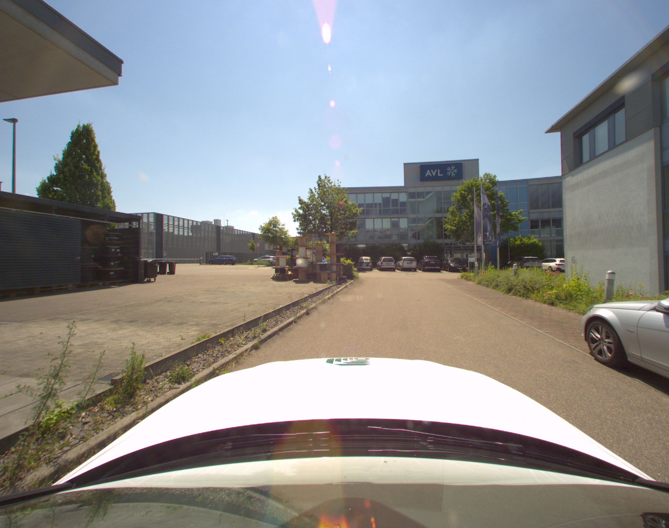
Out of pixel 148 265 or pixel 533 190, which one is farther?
pixel 533 190

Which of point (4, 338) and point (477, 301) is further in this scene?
point (477, 301)

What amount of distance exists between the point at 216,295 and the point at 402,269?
71.2 ft

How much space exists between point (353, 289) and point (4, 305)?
1207cm

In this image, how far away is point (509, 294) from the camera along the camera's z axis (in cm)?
1023

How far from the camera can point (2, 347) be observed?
4.31 metres

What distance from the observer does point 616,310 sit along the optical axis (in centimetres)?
343

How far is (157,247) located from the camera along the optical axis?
4875 centimetres

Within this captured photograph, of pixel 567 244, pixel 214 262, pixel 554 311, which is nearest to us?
pixel 554 311

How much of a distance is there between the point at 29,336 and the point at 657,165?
60.6 ft

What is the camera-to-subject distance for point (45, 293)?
11.5 meters

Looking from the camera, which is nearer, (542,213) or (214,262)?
(542,213)

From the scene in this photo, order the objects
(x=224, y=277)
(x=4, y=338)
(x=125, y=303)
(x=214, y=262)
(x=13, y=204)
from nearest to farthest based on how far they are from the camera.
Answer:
(x=4, y=338), (x=125, y=303), (x=13, y=204), (x=224, y=277), (x=214, y=262)

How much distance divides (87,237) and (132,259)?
204 cm

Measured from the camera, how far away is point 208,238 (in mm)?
61768

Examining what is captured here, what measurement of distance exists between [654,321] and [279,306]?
22.8 feet

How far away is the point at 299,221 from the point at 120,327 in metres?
25.3

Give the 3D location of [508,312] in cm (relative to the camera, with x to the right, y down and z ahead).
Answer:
(476, 129, 714)

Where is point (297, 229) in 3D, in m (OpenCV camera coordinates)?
(-3.94, -3.75, 28.97)

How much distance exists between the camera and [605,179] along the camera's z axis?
11.7 meters

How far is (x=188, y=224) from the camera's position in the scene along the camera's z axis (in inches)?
2202

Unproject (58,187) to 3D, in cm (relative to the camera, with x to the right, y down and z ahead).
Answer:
(-1572, -434, 1579)

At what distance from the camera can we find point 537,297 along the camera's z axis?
8.79 metres
